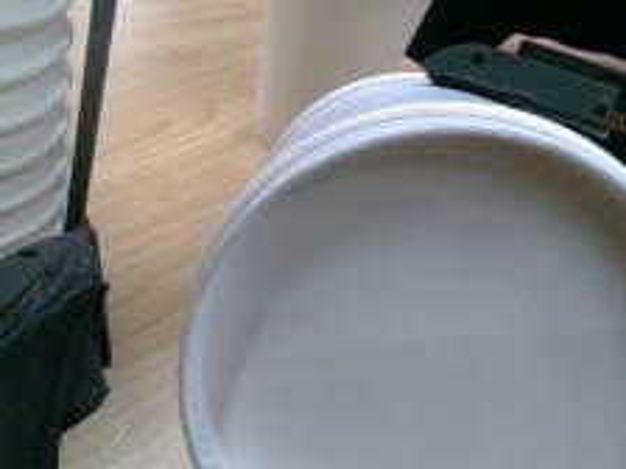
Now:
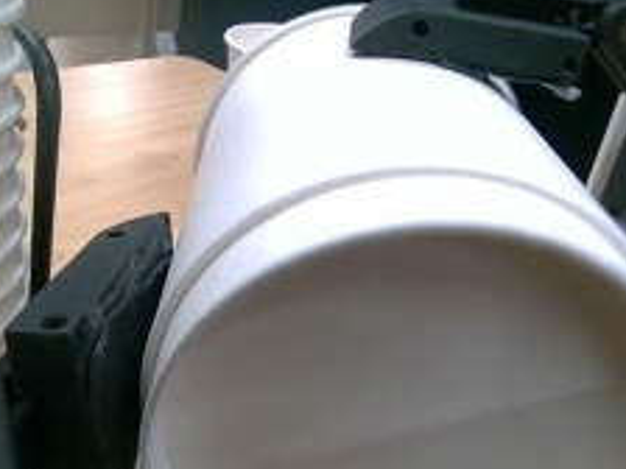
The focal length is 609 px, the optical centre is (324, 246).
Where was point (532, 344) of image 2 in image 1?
[618, 287]
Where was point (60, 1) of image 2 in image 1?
out of view
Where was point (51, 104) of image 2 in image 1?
out of view
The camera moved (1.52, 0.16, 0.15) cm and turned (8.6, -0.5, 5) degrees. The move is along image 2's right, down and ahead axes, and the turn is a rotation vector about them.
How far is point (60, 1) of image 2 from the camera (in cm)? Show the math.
Match in image 1: out of view, so can't triangulate
Estimated depth ≈ 166.2 cm
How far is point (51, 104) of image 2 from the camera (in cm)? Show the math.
Match in image 1: out of view, so can't triangulate
Estimated depth ≈ 17.6 cm
